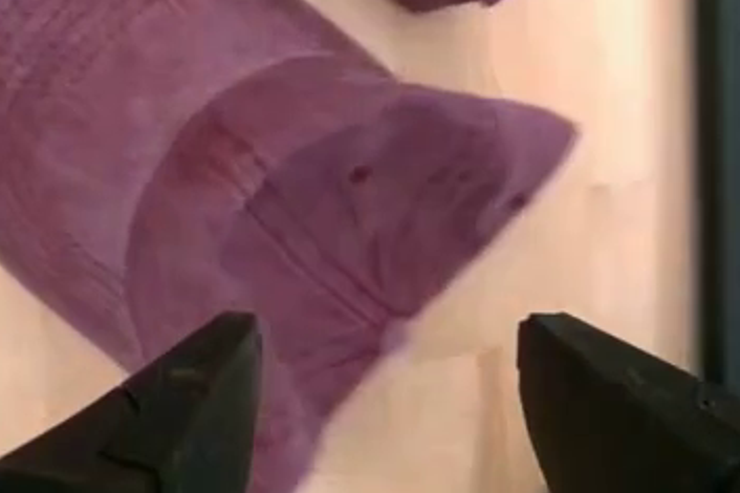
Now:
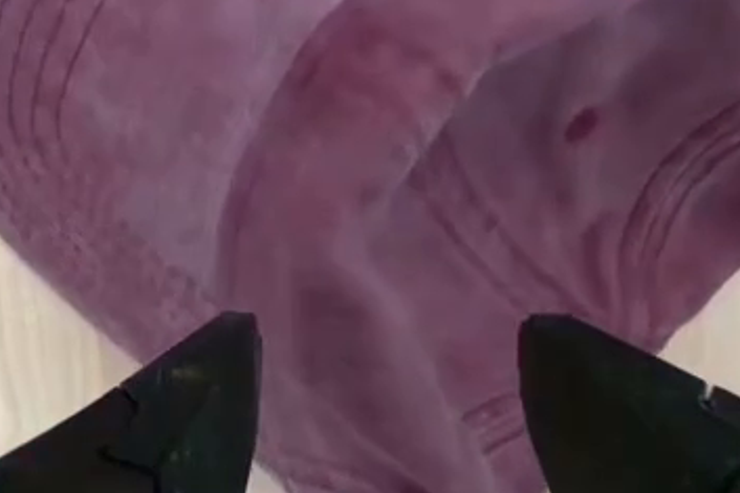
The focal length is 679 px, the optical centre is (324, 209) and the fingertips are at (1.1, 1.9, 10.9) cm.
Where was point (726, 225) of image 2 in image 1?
[458, 236]
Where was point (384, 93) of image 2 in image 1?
[223, 167]
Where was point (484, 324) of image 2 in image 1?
[301, 299]
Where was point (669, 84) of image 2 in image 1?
[407, 155]
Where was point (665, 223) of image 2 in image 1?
[421, 234]
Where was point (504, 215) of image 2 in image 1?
[314, 229]
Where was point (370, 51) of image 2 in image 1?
[218, 140]
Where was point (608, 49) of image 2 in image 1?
[367, 135]
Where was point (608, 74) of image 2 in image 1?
[370, 148]
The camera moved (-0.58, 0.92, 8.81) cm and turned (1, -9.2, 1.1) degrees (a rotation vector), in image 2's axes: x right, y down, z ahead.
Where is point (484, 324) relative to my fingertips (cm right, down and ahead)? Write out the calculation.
Same point in image 1: (301, 299)
Lens distortion: small
Without the rotation = (301, 299) rotated by (-1, 9.2, -1.1) degrees = (412, 311)
Parallax in x = 412 - 484 = -72 px
Pixels from centre = 412 - 324 = 88 px
Depth = (focal length × move right - pixels from centre × move ahead) / parallax = (679 × (-0.58) - 88 × 8.81) / (-72) = (-393.82 - 775.28) / (-72) = -1169.1 / (-72) = 16.2 cm
Right of the camera = (x - centre x) × depth / focal length = (484 - 324) × 16.2 / 679 = 3.8 cm
Down from the camera = (y - centre y) × depth / focal length = (324 - 209) × 16.2 / 679 = 2.7 cm
Offset = (right, down, depth) - fingertips = (3.8, 2.7, 16.2) - (1.1, 1.9, 10.9) = (2.7, 0.8, 5.3) cm
Between the fingers? no
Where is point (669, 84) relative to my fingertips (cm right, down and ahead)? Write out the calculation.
Same point in image 1: (407, 155)
Lens distortion: small
Without the rotation = (407, 155) rotated by (-1, 9.2, -1.1) degrees = (520, 163)
Parallax in x = 520 - 669 = -149 px
Pixels from centre = 520 - 324 = 196 px
Depth = (focal length × move right - pixels from centre × move ahead) / parallax = (679 × (-0.58) - 196 × 8.81) / (-149) = (-393.82 - 1726.76) / (-149) = -2120.58 / (-149) = 14.2 cm
Right of the camera = (x - centre x) × depth / focal length = (669 - 324) × 14.2 / 679 = 7.2 cm
Down from the camera = (y - centre y) × depth / focal length = (84 - 209) × 14.2 / 679 = -2.6 cm
Offset = (right, down, depth) - fingertips = (7.2, -2.6, 14.2) - (1.1, 1.9, 10.9) = (6.1, -4.5, 3.3) cm
Between the fingers? no
